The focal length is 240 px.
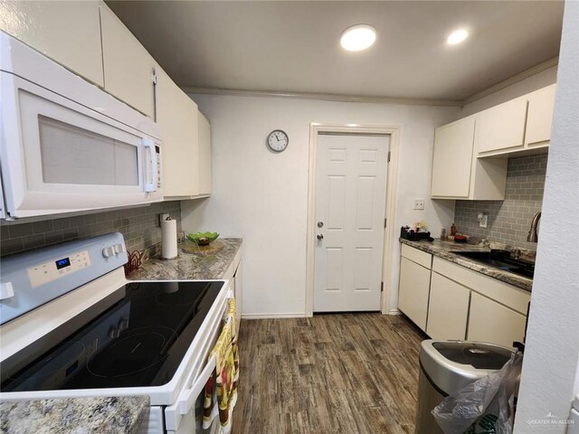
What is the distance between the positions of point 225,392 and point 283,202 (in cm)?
187

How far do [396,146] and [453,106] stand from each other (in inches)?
30.2

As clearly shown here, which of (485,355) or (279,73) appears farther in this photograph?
(279,73)

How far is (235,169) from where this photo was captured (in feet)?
8.30

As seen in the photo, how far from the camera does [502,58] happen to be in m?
1.79

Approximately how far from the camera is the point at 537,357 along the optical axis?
0.61 m

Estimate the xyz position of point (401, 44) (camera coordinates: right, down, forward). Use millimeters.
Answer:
(754, -1163, 1635)

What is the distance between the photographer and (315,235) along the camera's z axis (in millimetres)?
2697

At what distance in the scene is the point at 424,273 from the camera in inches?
91.2

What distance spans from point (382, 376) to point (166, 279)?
172cm

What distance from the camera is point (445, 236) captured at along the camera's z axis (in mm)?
2695

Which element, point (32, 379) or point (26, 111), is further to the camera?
point (32, 379)

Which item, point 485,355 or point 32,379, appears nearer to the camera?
point 32,379

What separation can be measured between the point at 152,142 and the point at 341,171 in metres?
2.00

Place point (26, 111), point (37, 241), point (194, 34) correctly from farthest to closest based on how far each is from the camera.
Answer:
point (194, 34)
point (37, 241)
point (26, 111)

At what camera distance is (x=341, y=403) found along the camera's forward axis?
162 cm

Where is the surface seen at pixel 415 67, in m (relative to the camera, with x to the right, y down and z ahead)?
(1.01, -1.19, 1.93)

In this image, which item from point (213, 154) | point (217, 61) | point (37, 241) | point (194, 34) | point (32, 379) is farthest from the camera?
point (213, 154)

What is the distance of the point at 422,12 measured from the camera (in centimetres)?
134

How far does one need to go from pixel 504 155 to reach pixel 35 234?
121 inches

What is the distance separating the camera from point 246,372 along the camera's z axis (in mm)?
1871

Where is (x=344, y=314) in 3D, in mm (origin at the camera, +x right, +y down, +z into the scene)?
(637, 1131, 2818)

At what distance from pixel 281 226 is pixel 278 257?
1.12 feet
